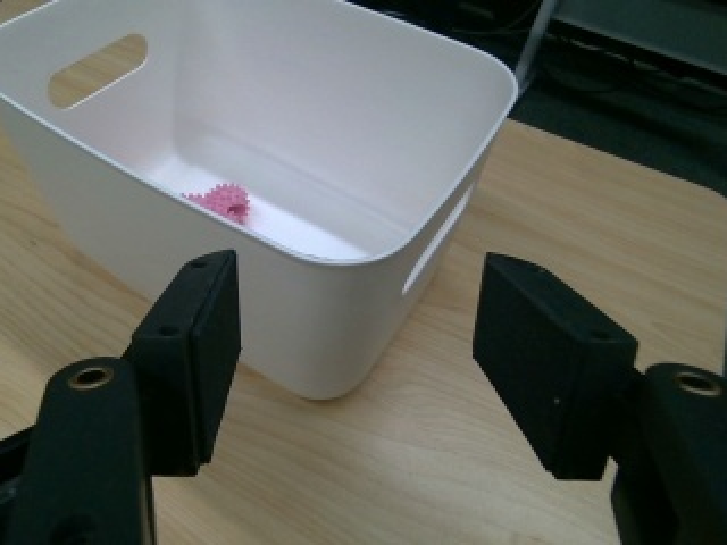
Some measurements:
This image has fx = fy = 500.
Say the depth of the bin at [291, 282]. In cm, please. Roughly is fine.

19 cm.

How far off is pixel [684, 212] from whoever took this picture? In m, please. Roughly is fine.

0.44 m.

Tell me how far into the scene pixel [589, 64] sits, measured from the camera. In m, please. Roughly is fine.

1.82 m.

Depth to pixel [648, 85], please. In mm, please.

1777 mm.

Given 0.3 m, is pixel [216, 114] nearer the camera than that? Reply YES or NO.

NO.

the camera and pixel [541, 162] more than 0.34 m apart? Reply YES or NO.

YES.

